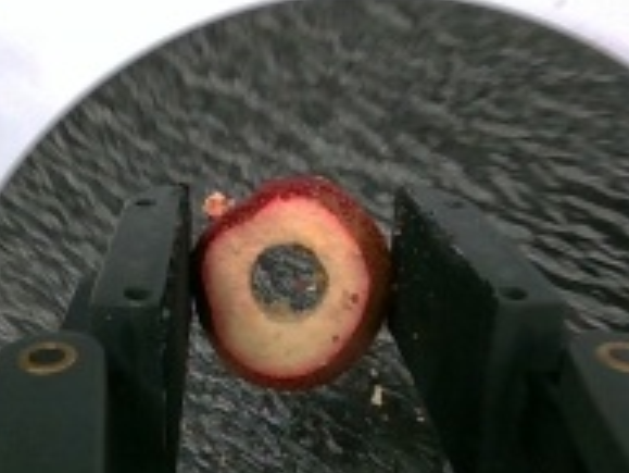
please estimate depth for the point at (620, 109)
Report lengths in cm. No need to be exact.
about 17 cm
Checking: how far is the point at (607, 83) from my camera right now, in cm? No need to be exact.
about 17 cm
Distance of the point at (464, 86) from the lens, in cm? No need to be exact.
about 18 cm
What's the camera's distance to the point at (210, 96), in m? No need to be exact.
about 0.19 m
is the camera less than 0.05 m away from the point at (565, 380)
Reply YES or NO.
NO
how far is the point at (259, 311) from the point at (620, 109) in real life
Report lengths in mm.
about 117 mm
